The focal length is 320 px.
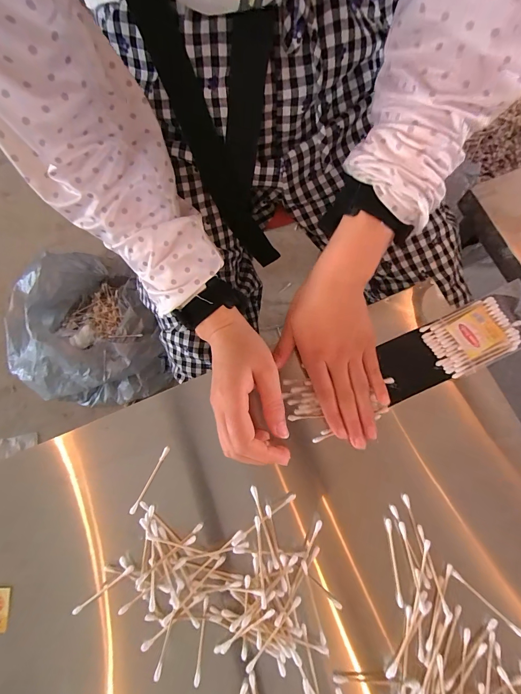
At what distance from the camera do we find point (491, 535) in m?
1.34

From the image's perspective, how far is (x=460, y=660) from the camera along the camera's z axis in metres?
0.29

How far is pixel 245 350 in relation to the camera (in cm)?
29.1

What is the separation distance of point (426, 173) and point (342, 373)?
18.4 cm

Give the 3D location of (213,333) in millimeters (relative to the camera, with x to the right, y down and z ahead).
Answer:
(-46, -14, 312)

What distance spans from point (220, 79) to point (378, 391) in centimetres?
32.0

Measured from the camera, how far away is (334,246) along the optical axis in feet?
1.00

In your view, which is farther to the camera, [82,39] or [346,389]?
[346,389]

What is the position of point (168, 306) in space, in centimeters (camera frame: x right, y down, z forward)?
(-8.8, -3.9, 30.5)

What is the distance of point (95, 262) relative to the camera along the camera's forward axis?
2.885 feet

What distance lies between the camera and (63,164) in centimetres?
25.3

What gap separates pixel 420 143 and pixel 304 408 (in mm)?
248

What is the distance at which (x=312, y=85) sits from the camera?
284 mm

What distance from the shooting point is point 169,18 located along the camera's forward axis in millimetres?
255

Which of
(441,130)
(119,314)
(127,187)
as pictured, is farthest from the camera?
(119,314)

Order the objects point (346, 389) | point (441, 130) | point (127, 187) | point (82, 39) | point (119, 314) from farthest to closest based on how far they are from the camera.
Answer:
point (119, 314) → point (346, 389) → point (127, 187) → point (441, 130) → point (82, 39)

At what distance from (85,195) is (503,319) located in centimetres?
41.5

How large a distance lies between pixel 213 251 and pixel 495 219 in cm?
33.8

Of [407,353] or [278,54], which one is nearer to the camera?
[278,54]

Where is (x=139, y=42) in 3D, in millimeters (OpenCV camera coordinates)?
(-106, -267, 272)

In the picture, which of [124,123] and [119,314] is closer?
[124,123]

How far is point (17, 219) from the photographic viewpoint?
3.429 feet

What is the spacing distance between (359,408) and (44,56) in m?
0.36
